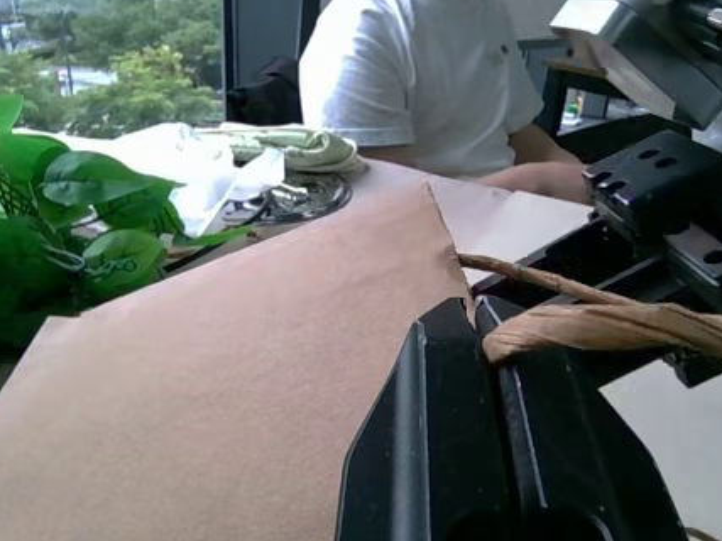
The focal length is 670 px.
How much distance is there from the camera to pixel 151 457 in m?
0.135

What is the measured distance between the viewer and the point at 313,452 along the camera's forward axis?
0.119 metres

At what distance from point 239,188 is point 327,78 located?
372 mm

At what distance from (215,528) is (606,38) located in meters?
0.132

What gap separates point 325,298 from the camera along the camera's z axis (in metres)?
0.152

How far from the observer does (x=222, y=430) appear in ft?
0.435

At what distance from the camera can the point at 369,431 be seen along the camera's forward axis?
68 mm

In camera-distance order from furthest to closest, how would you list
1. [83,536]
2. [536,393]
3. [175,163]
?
[175,163] > [83,536] > [536,393]

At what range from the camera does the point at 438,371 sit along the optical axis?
7.0 cm

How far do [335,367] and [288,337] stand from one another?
0.019 meters

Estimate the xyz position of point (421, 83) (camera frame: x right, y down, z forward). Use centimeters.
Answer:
(8.6, -26.0, 93.4)

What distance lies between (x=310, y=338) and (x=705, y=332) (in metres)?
0.085

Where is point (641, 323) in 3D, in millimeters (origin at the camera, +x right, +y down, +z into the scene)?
(33, 6, 77)

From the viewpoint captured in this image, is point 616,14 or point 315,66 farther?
point 315,66

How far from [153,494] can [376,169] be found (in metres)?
0.675

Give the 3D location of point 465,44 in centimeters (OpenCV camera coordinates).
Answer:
(15.3, -32.7, 96.5)

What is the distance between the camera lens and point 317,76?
0.922 m

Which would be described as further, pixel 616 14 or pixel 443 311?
pixel 616 14

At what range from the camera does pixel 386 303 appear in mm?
138

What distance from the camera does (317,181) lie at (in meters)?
0.706

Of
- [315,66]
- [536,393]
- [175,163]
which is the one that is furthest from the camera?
[315,66]

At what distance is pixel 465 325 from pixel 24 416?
12.8 cm
